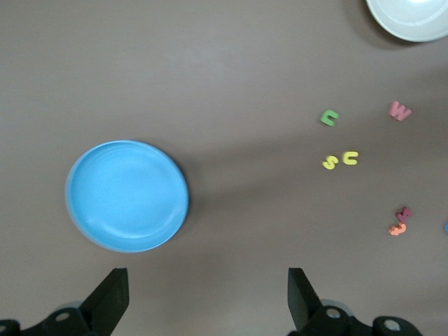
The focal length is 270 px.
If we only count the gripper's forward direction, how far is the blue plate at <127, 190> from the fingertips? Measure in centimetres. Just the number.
30.7
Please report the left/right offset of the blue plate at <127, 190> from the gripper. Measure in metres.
left: 0.162
